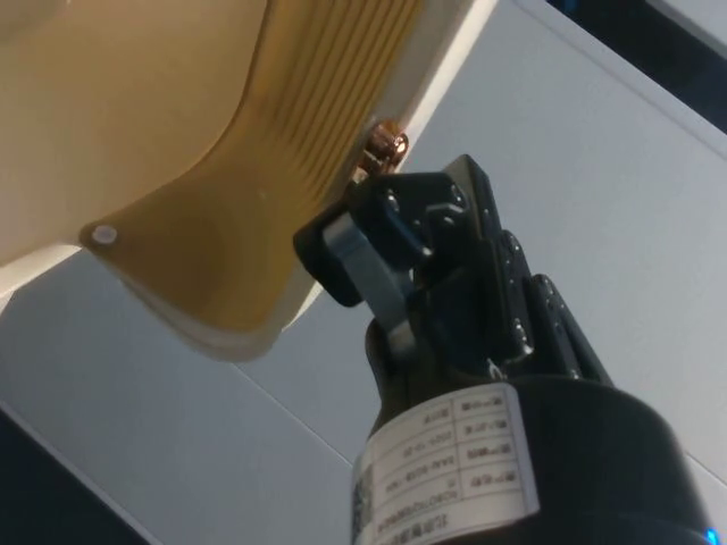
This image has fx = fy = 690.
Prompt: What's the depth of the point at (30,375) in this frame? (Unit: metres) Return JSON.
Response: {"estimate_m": 1.434}

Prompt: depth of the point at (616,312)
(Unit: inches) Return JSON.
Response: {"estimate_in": 46.2}

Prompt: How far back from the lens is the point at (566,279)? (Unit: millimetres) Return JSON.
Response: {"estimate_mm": 1180}

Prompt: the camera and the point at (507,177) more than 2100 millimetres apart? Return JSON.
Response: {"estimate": false}

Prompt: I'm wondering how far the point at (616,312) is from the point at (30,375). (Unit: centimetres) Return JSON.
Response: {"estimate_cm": 115.2}

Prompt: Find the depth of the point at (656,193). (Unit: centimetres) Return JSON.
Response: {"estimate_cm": 112.6}

